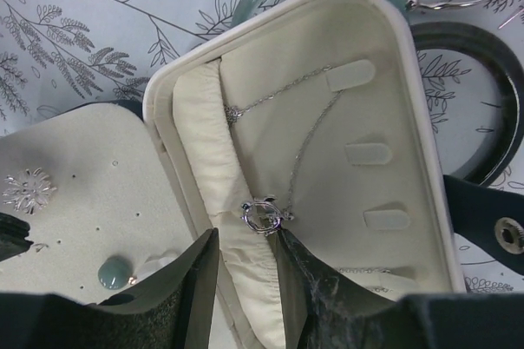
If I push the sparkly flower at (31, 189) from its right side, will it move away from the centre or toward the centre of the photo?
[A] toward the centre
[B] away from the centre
B
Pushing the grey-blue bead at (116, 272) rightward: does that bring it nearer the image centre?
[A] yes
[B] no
A
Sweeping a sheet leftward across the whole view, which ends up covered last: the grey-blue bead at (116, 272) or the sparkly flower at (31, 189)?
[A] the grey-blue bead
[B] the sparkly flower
B
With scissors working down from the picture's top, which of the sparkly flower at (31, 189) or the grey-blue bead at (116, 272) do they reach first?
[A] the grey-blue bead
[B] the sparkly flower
B
